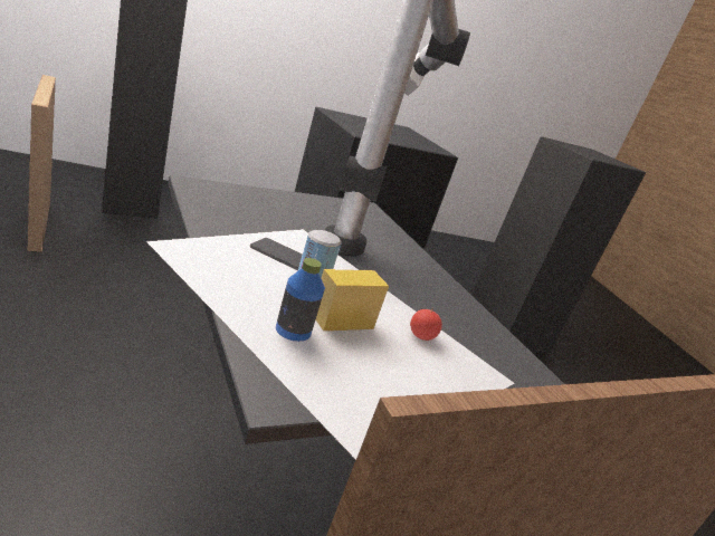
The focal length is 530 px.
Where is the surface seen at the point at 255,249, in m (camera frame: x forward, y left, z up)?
(1.144, 0.222, 0.040)

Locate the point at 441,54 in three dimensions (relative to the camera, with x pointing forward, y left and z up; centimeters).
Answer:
(129.5, -20.8, 52.7)

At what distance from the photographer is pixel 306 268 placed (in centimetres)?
84.6

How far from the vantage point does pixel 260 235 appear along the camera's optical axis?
4.025 feet

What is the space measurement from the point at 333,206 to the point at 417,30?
0.582m

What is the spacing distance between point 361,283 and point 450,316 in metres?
0.292

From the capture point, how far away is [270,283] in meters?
1.037

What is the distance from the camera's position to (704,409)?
58.1cm

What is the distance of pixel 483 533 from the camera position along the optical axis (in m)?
0.517

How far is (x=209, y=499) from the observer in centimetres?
151.5

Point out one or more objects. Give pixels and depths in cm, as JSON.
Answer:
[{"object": "bottle", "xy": [301, 302], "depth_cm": 85.1}, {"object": "box", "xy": [351, 299], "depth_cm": 92.7}, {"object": "phone", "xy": [277, 252], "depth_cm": 114.8}]

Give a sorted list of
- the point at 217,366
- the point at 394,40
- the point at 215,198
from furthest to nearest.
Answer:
1. the point at 217,366
2. the point at 215,198
3. the point at 394,40

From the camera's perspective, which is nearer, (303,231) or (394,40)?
(394,40)

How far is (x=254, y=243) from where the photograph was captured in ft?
3.787

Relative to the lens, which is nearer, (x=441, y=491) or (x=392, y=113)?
(x=441, y=491)

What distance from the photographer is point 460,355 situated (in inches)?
39.28

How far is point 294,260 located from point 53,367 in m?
1.169

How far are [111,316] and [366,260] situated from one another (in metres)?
1.347
